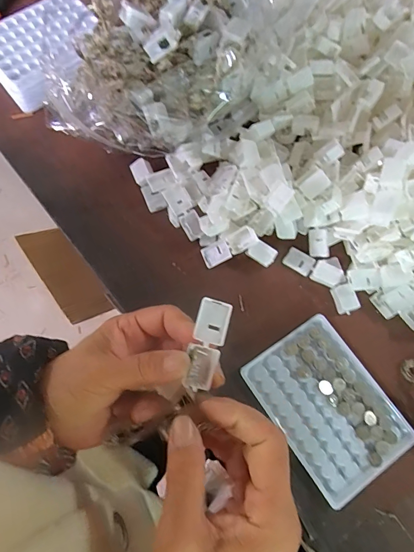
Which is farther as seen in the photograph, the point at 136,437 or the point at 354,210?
the point at 354,210

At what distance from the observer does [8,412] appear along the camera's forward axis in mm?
227

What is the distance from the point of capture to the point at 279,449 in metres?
0.19

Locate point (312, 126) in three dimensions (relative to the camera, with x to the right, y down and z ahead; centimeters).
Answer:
(10.6, -15.1, 37.0)

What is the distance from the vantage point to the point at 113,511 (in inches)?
10.19

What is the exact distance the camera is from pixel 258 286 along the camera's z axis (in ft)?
1.16

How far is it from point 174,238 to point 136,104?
127 mm

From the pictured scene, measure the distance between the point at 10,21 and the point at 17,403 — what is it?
0.41 meters

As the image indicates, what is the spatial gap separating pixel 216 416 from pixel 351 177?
251 millimetres

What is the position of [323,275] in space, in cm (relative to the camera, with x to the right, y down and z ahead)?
(11.1, -0.1, 35.2)

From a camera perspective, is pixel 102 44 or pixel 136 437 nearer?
pixel 136 437

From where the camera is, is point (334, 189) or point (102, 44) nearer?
point (102, 44)

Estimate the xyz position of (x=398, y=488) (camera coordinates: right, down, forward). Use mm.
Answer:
(156, 173, 299)

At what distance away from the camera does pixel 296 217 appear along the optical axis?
344 mm

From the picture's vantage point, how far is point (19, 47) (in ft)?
1.31

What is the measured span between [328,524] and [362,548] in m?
0.03

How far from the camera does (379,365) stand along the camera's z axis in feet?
1.10

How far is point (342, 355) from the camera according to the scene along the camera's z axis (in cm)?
33.5

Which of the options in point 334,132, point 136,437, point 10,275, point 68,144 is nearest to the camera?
point 136,437

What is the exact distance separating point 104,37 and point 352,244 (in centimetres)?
27.7

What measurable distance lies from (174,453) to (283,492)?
2.35 inches

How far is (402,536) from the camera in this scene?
0.29m

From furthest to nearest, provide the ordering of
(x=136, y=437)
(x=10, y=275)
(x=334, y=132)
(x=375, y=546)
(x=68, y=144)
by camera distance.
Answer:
1. (x=10, y=275)
2. (x=68, y=144)
3. (x=334, y=132)
4. (x=375, y=546)
5. (x=136, y=437)
